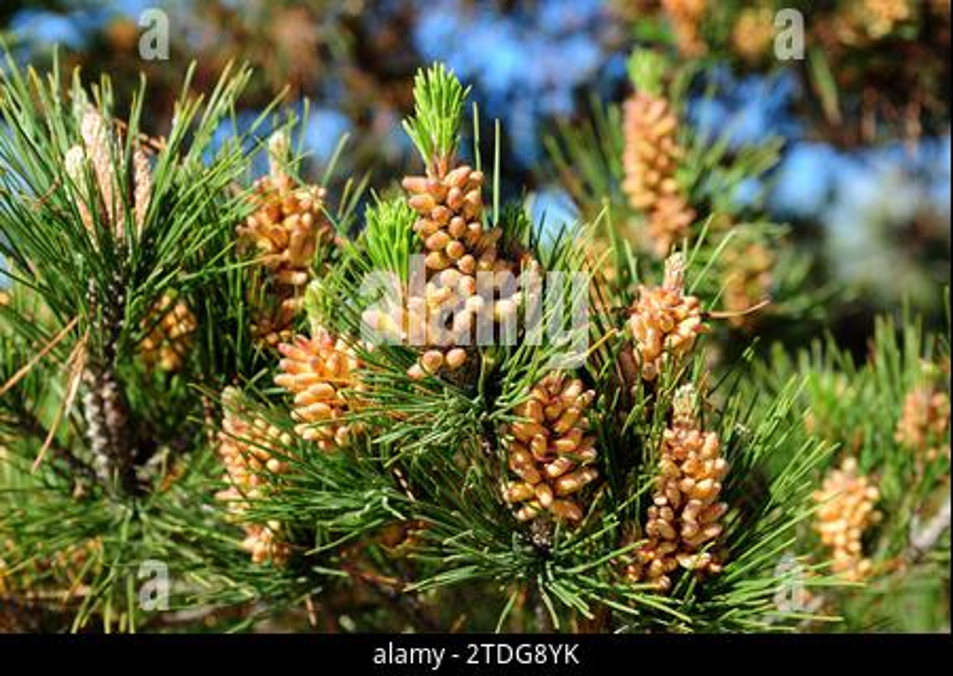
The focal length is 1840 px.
**Question:** gripper aperture needed for the cluster of pollen cones at [551, 450], in inches?
**Answer:** 1.1 in

**Question:** Tell me the distance from the camera to the cluster of pollen cones at [551, 450]. Give it in inches.
**Answer:** 23.4 in

**Question:** I need the length of the cluster of pollen cones at [551, 450]. Give it in inches.
**Answer:** 1.8 in

**Question:** How much does the male pine cone at [454, 268] measure along its longest side, in inches?
**Answer:** 2.5 in

